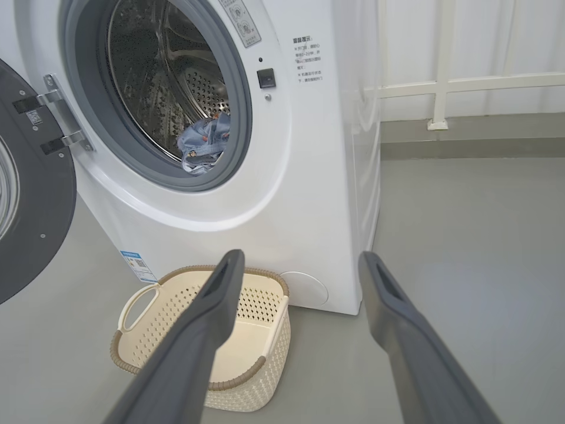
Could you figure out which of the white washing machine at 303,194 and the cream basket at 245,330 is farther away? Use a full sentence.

Between the cream basket at 245,330 and the white washing machine at 303,194, the one that lies farther from the camera is the cream basket.

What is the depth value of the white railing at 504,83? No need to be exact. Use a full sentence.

The depth of the white railing at 504,83 is 857mm.

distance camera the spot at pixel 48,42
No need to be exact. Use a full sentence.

The camera sees the spot at pixel 48,42 at a depth of 427mm.

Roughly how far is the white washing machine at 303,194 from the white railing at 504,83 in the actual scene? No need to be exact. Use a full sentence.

A string stretched from the white washing machine at 303,194 to the white railing at 504,83 would measure 884mm.

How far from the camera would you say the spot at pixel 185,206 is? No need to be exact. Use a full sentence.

In this image, the depth of the spot at pixel 185,206 is roughly 545mm.

